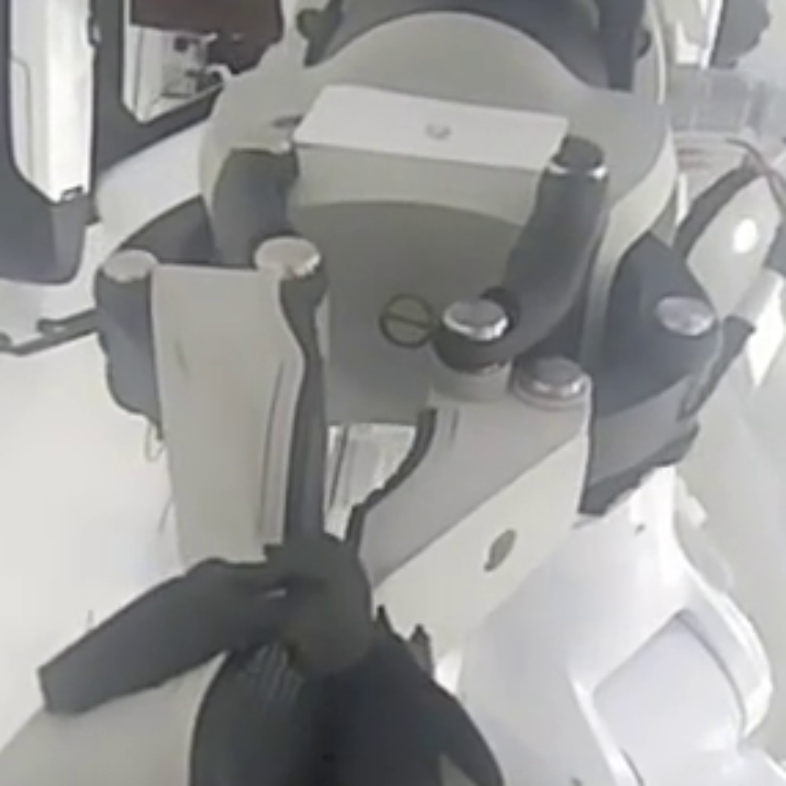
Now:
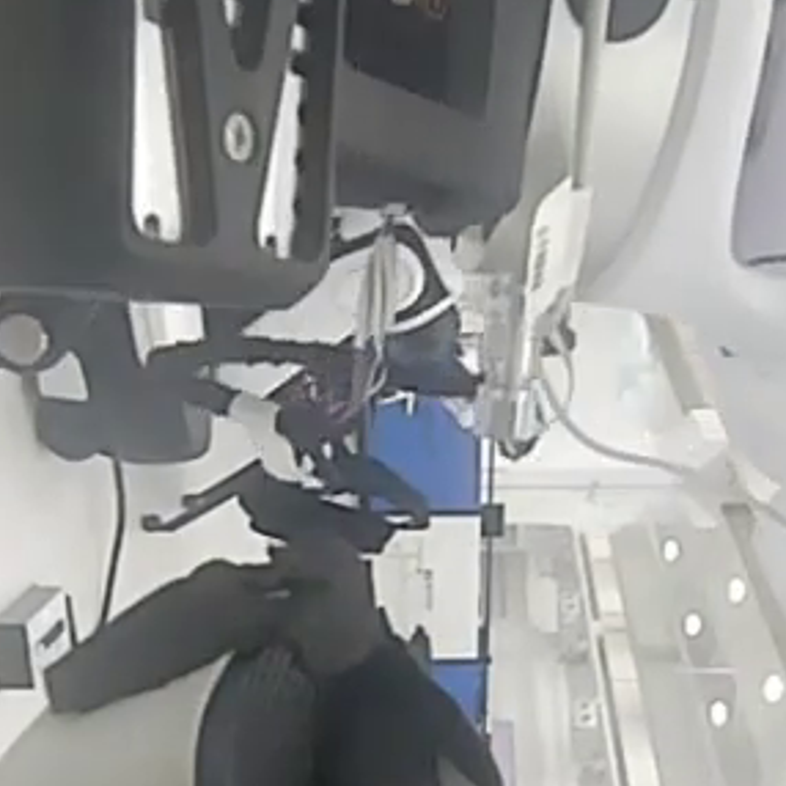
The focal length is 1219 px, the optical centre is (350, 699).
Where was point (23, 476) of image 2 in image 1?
out of view
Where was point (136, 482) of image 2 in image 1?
out of view
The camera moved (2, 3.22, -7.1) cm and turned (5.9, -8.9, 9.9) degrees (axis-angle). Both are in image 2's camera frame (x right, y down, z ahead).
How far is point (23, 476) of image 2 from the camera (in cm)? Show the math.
Same point in image 1: out of view, so can't triangulate
Depth by eye ≈ 234.9 cm
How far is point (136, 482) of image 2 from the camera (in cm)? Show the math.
Same point in image 1: out of view, so can't triangulate
Depth by eye ≈ 294.5 cm
